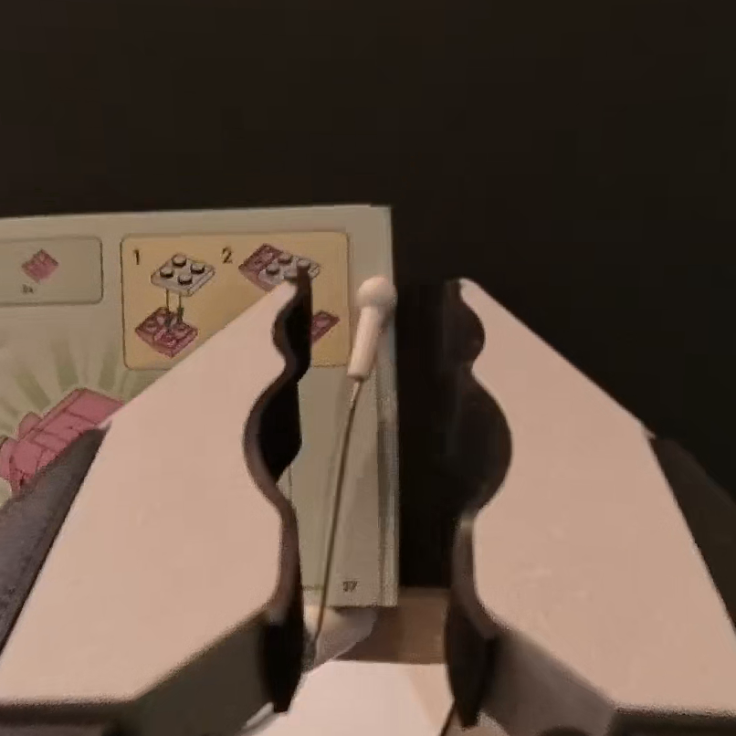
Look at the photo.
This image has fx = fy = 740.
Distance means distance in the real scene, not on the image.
The straight-line distance between the point at (577, 128) and the point at (685, 476) is 0.106 m.
The estimated depth of the point at (685, 476) from the camera is 0.087 m.
From the viewpoint of this photo, the point at (362, 17) is 0.174 m away.
Measured in 3D, the distance from the point at (529, 190) to the point at (556, 282) is 0.023 m.
In camera coordinates, the point at (556, 282) has a depth of 0.173 m.
